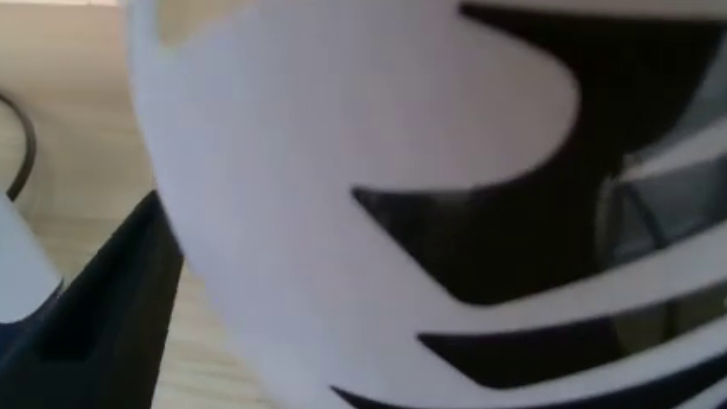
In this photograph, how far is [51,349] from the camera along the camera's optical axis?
0.248 feet

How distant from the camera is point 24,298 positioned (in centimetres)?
18.5

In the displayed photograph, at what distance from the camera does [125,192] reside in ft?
0.84

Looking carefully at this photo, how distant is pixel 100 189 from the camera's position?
0.26m

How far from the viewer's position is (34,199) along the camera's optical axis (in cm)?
25.8

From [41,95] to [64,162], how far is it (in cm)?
6.8

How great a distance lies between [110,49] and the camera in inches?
13.57

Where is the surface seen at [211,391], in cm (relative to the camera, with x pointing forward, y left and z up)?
(16.8, 4.7, -5.8)

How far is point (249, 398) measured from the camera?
6.55 inches

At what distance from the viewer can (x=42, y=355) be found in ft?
0.24

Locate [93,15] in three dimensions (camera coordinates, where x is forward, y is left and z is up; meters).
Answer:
(0.372, 0.186, 0.129)

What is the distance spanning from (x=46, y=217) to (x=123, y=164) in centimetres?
4.4

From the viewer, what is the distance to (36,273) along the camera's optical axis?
7.48 inches

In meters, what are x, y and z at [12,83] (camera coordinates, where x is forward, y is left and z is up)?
(0.325, 0.212, 0.073)

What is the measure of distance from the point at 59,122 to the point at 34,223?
0.244 ft
